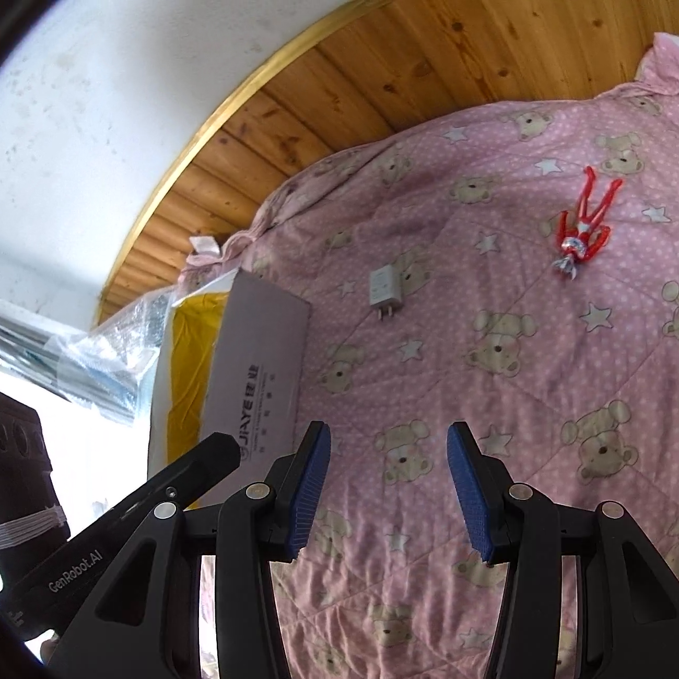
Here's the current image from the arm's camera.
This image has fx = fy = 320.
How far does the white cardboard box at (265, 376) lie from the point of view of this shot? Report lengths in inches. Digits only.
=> 13.7
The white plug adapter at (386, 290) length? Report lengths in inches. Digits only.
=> 2.2
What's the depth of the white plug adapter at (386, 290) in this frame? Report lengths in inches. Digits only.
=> 13.0
